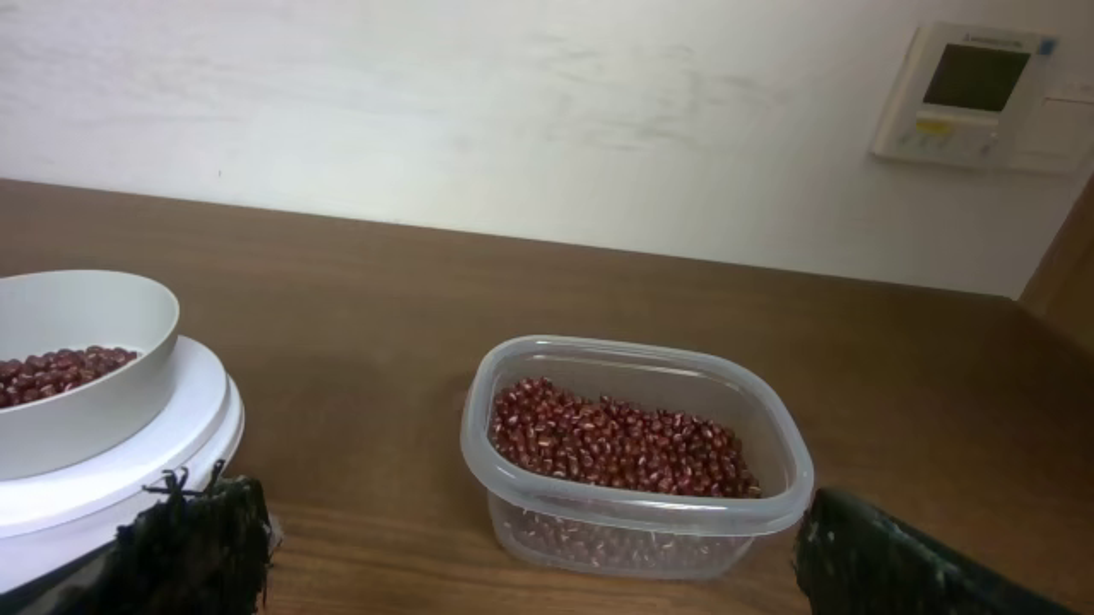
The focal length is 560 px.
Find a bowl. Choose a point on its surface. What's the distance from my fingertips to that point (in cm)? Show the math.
Where the fingertips would meet: at (541, 510), depth ≈ 9.5 cm
Bowl: at (575, 527), depth ≈ 24.2 cm
Ahead = object depth − fingertip depth = 24.2 − 9.5 = 14.7 cm
Right of the fingertips ≈ 1.5 cm
Down from the fingertips ≈ 6.1 cm
Distance = √(ahead² + right² + down²) = √(14.7² + 1.5² + 6.1²) = 16.0 cm
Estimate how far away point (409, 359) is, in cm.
40.9
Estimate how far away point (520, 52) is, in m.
0.53
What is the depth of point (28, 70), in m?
0.55
